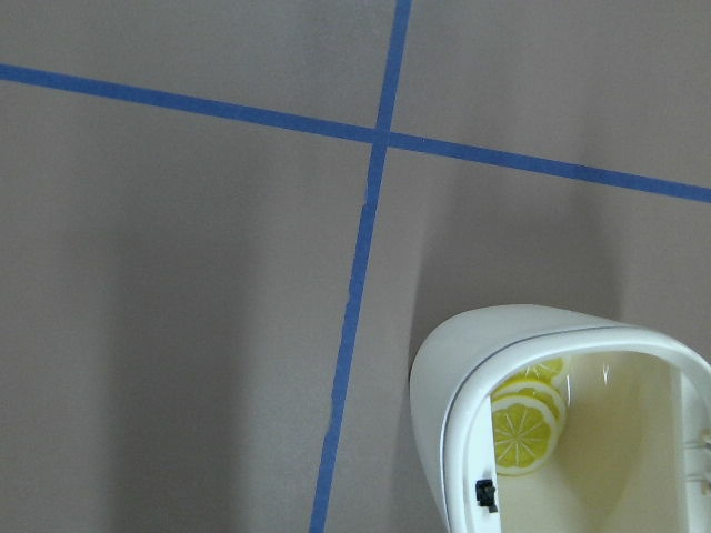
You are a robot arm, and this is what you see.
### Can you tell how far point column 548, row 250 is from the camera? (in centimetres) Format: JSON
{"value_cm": 35.8}

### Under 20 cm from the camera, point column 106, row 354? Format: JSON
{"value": false}

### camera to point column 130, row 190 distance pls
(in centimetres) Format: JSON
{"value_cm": 33.7}

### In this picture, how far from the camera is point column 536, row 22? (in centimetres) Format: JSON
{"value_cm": 35.0}

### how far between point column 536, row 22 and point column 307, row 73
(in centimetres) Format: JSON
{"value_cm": 16.0}

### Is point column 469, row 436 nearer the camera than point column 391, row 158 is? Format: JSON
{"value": true}

